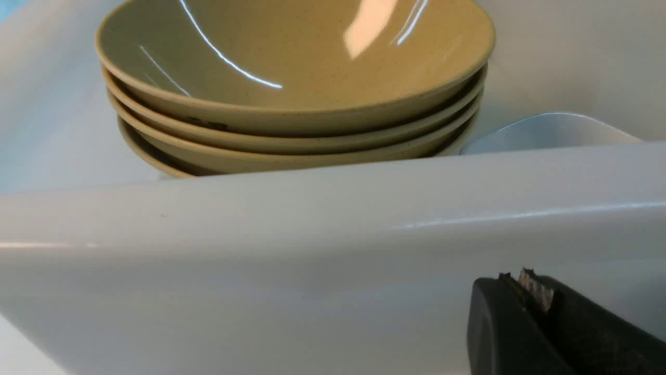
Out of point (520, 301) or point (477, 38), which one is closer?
point (520, 301)

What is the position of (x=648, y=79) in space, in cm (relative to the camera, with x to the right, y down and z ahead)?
(22.0, -8.0, 33.0)

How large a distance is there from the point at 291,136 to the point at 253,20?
0.610 feet

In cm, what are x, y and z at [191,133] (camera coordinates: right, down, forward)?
(-6.3, -2.6, 20.6)

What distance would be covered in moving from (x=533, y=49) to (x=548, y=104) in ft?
0.204

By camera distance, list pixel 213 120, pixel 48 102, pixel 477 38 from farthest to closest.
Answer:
pixel 48 102 → pixel 477 38 → pixel 213 120

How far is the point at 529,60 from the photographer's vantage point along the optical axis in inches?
18.72

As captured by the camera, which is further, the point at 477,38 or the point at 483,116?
the point at 483,116

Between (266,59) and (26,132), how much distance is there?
21.1 cm

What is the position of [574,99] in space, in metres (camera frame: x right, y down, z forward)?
(0.207, -0.082, 0.409)

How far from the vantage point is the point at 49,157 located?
366 millimetres

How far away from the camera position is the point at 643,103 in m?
0.336

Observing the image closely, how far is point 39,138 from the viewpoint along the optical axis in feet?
1.256

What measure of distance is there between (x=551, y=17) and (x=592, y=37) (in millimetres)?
65

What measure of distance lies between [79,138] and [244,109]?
0.834ft

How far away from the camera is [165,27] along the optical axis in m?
0.310

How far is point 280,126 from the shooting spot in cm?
20.3

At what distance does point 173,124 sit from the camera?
0.676ft

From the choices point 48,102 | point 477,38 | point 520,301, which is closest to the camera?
point 520,301

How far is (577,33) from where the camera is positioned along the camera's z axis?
0.403m

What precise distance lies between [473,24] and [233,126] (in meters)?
0.182

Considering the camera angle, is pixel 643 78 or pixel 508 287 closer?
pixel 508 287

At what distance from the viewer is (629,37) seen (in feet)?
1.134
